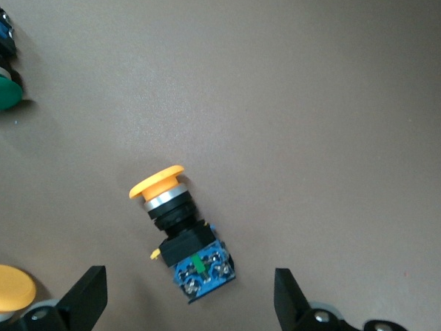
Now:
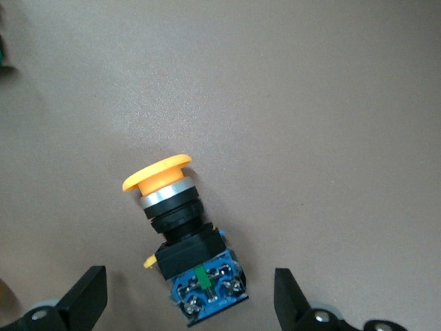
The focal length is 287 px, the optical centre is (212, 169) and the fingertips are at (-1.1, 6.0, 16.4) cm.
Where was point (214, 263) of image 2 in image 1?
[206, 251]
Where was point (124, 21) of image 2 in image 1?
[121, 54]
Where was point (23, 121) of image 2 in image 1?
[43, 144]
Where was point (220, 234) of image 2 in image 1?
[211, 228]
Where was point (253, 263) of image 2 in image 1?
[242, 252]
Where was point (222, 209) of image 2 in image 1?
[213, 208]
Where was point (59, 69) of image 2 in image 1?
[69, 99]
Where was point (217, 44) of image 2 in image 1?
[201, 69]
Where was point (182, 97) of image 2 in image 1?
[174, 116]
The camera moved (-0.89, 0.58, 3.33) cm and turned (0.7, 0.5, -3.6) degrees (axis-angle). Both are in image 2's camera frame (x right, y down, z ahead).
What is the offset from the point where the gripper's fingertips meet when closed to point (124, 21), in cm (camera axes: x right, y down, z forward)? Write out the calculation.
In image 1: (121, 54)
Lens distortion: small
With the camera's turn undone = (121, 54) rotated by (-0.7, -0.5, 3.6) degrees = (126, 52)
Parallax in y = 52 - 21 = 31 px
Pixels from centre = 52 - 169 = -117 px
Depth = (focal length · move down - pixels from centre · move ahead) / parallax = (287 · 0.58 - (-117) · 3.33) / 31 = (166.46 - (-389.61)) / 31 = 556.07 / 31 = 17.9 cm
Right of the camera ≈ -5.5 cm
Down from the camera ≈ -9.4 cm
From the fingertips = (right, down, depth) - fingertips = (-5.5, -9.4, 17.9) - (-1.1, 6.0, 16.4) = (-4.4, -15.4, 1.5) cm
Would the fingertips close on that exact spot? no
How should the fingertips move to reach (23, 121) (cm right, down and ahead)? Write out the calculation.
In image 1: (43, 144)
Lens distortion: small
With the camera's turn undone = (43, 144) rotated by (-0.7, -0.5, 3.6) degrees = (42, 137)
Parallax in x = 42 - 23 = 19 px
Pixels from centre = 42 - 212 = -170 px
Depth = (focal length · move right - pixels from centre · move ahead) / parallax = (287 · (-0.89) - (-170) · 3.33) / 19 = (-255.43 - (-566.1)) / 19 = 310.67 / 19 = 16.4 cm
Right of the camera = (x - centre x) · depth / focal length = (23 - 212) · 16.4 / 287 = -10.8 cm
Down from the camera = (y - centre y) · depth / focal length = (121 - 169) · 16.4 / 287 = -2.7 cm
From the fingertips = (right, down, depth) - fingertips = (-10.8, -2.7, 16.4) - (-1.1, 6.0, 16.4) = (-9.7, -8.7, 0.0) cm
Would the fingertips close on that exact spot? no
